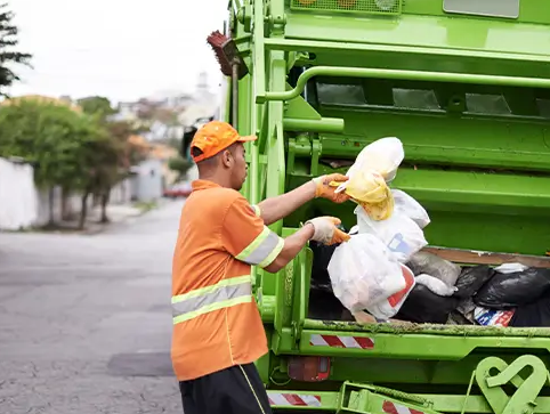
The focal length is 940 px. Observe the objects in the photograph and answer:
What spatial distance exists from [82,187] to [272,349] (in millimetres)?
29159

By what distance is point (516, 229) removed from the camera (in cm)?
492

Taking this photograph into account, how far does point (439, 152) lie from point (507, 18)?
2.67ft

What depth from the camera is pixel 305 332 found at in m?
3.79

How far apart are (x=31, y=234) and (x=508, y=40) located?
25.3 m

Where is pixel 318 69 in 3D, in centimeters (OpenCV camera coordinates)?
(18, -55, 375)

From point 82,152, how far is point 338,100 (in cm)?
2739

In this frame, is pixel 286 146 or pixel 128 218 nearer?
pixel 286 146

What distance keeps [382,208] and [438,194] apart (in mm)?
754

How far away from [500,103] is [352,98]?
0.81 metres

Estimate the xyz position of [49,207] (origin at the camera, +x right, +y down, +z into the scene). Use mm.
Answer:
(-8109, 1, 33634)

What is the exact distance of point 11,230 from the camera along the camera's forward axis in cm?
2972

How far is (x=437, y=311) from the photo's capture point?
4347 millimetres

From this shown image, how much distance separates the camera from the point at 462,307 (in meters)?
4.59

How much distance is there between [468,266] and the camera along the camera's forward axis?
4834 mm

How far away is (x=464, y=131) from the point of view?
4.89 meters

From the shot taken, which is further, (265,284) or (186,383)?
(265,284)

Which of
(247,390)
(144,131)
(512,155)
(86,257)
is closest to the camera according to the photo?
(247,390)

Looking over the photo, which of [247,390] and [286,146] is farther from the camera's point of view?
[286,146]

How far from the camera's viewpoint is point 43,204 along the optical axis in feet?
108

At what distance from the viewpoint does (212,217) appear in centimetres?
324

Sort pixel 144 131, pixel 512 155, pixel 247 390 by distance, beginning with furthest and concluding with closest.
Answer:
1. pixel 144 131
2. pixel 512 155
3. pixel 247 390

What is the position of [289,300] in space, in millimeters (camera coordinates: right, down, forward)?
(57, 372, 3708)
